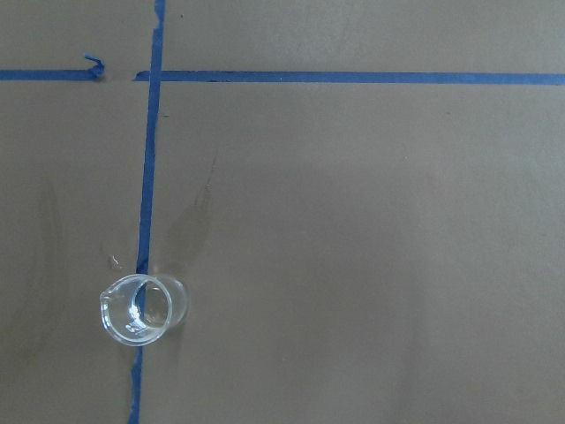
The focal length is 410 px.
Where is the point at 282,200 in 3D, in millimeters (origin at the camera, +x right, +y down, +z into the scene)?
(-1, -9, 353)

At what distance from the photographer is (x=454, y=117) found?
1.180 ft

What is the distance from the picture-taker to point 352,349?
33.8cm

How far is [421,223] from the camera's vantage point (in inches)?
13.74

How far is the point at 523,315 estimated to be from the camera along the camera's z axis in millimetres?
339

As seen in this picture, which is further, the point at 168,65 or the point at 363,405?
the point at 168,65

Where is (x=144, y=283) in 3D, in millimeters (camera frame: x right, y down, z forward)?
(-117, 62, 344)

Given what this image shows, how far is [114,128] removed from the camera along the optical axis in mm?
363

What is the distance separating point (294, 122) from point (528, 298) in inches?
9.75

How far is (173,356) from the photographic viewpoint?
340 mm

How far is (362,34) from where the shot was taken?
37.0 centimetres

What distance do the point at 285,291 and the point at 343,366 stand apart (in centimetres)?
7.7

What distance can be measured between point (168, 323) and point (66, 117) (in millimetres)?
213

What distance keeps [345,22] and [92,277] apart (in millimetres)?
318

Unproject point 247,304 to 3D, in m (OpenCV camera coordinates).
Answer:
(-0.030, 0.079, 0.344)

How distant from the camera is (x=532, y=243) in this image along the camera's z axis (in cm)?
34.6

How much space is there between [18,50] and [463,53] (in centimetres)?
40.5

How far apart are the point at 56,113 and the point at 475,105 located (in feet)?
1.23

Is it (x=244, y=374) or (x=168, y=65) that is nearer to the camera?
(x=244, y=374)

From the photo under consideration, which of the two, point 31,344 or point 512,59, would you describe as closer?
point 31,344

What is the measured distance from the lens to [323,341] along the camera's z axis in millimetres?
339
